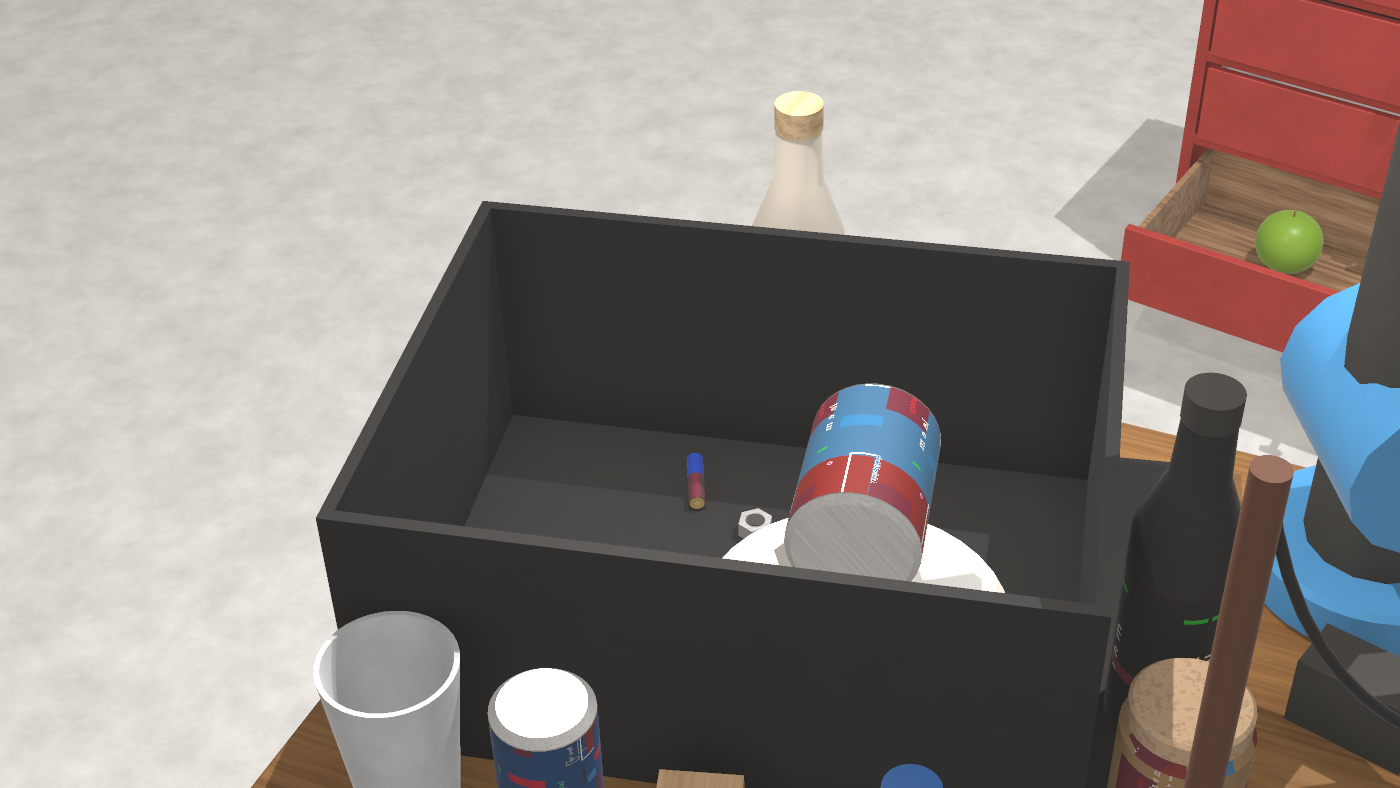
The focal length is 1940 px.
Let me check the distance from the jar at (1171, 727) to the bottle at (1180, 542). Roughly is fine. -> 9 centimetres.
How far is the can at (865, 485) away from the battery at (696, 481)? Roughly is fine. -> 24 centimetres.
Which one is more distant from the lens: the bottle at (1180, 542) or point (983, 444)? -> Point (983, 444).
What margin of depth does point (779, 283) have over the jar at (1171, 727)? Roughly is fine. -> 24 centimetres.
